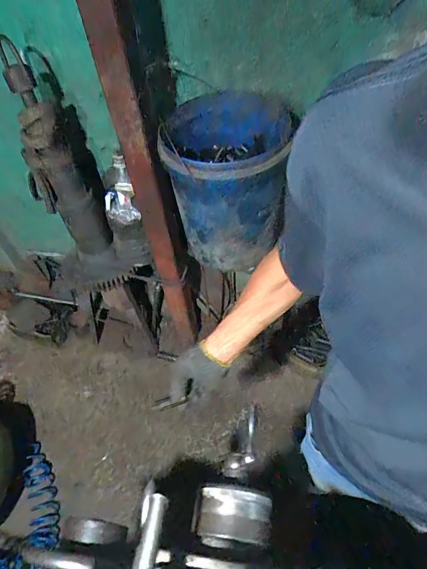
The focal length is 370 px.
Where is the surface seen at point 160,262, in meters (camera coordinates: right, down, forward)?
(-0.180, -0.073, 1.258)

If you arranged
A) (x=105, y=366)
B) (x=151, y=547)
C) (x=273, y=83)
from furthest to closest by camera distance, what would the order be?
1. (x=105, y=366)
2. (x=273, y=83)
3. (x=151, y=547)

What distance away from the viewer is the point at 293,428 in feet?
4.630

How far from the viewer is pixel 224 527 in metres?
0.484

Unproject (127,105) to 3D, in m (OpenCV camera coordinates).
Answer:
(-0.180, -0.374, 0.775)

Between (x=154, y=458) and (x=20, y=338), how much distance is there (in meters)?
0.791

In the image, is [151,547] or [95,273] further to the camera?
[95,273]

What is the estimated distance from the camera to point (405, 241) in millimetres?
268

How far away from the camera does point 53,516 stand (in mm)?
1232

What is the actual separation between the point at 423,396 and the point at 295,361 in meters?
1.165

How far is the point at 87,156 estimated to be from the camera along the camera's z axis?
1031mm

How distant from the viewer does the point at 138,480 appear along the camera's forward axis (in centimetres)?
129.5

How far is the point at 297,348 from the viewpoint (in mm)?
1397

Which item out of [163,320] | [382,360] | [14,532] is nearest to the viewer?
[382,360]

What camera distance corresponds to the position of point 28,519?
121.1cm

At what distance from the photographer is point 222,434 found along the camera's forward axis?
1.346 m

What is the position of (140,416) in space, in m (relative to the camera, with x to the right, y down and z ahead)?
(-0.276, 0.495, 1.396)

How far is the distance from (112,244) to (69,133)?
36.5 cm

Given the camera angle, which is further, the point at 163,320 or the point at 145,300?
the point at 163,320

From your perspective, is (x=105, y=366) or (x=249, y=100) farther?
(x=105, y=366)

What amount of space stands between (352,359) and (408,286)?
15.2cm

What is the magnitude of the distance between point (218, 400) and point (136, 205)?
0.777 metres

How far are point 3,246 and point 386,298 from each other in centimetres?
179.9
